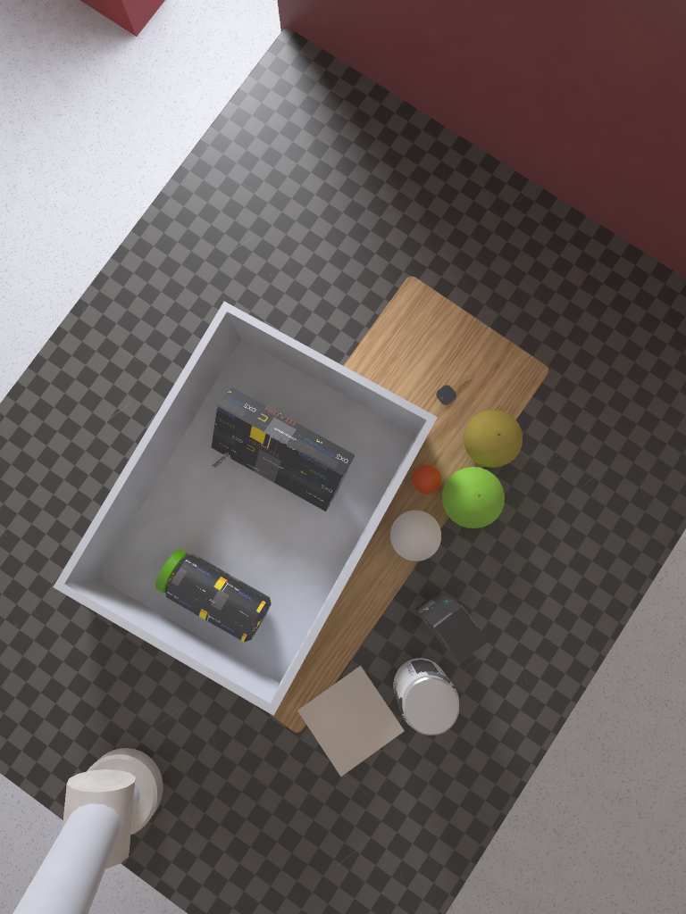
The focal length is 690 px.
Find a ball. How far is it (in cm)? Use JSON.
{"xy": [415, 535], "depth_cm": 87.5}
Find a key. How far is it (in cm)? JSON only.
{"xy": [450, 391], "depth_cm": 96.2}
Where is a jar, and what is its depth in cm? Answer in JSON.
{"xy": [426, 696], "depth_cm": 79.9}
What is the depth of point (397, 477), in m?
0.831
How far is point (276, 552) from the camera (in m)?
0.936
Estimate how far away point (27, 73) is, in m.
1.903
